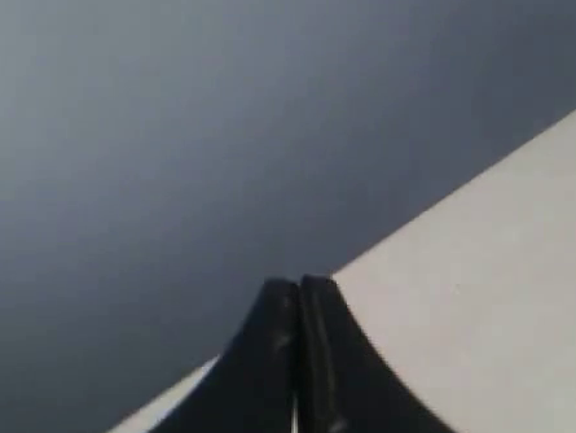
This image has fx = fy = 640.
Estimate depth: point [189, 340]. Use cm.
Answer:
Looks like 87.6 cm.
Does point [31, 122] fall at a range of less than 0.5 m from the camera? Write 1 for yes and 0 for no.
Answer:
0
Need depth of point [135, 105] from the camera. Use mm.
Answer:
768 mm, roughly.
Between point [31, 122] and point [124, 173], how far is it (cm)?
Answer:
Straight line: 12.4 cm.
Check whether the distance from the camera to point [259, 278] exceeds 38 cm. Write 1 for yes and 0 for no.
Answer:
1
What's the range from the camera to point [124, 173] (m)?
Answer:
Roughly 0.795 m.
